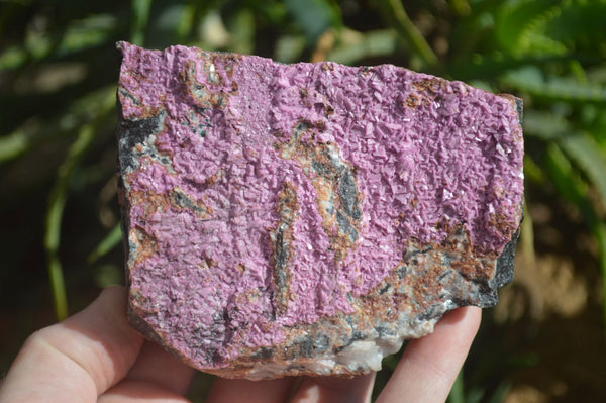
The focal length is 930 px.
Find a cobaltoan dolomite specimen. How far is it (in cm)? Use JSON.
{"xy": [309, 206], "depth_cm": 24.8}
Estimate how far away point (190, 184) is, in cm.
24.6
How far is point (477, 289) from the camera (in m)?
0.255
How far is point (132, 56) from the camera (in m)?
0.246
